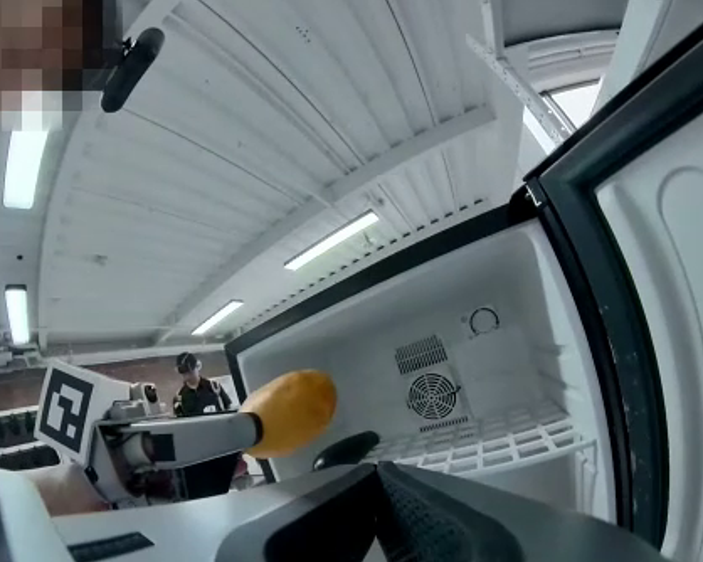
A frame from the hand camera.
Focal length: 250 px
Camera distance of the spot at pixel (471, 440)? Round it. Around 24 cm
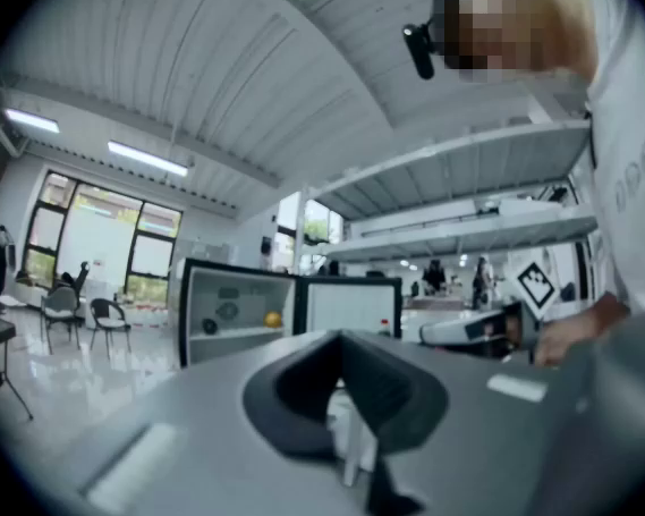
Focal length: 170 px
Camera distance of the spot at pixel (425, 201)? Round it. Around 113 cm
